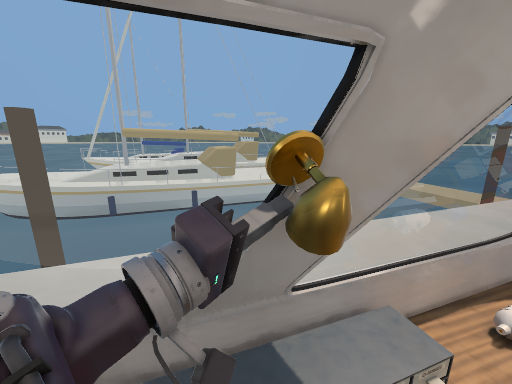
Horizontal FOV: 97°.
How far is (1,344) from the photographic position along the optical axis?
0.325 ft

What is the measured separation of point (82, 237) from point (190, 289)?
8692 mm

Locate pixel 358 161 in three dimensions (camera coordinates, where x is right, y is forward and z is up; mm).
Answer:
(160, 356, 48)

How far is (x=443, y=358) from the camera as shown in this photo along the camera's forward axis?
0.540 m

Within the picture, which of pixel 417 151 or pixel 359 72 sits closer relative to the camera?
pixel 359 72

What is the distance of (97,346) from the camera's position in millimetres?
147

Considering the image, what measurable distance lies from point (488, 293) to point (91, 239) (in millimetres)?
8409

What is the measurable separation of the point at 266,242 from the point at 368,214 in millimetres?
222

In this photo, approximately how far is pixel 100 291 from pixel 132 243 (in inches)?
292.49

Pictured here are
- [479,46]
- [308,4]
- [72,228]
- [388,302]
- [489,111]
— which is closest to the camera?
[308,4]

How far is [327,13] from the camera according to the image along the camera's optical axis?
0.696ft

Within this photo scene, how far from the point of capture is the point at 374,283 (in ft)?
2.446

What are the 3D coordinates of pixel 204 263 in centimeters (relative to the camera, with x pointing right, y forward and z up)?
(-4.1, 18.3, -5.8)

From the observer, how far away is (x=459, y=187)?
14.525m

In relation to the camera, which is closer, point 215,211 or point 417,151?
point 215,211

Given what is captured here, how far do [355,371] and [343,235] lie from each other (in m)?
0.463

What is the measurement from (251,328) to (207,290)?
50.6cm

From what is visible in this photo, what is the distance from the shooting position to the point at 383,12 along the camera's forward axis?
227mm

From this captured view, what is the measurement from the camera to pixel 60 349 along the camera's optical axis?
125 mm

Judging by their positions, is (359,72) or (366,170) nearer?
(359,72)

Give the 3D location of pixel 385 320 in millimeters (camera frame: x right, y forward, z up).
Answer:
(372, 653, -369)

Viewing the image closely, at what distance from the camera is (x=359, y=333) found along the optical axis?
0.608 metres

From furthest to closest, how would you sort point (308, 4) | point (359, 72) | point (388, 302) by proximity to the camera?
point (388, 302) → point (359, 72) → point (308, 4)
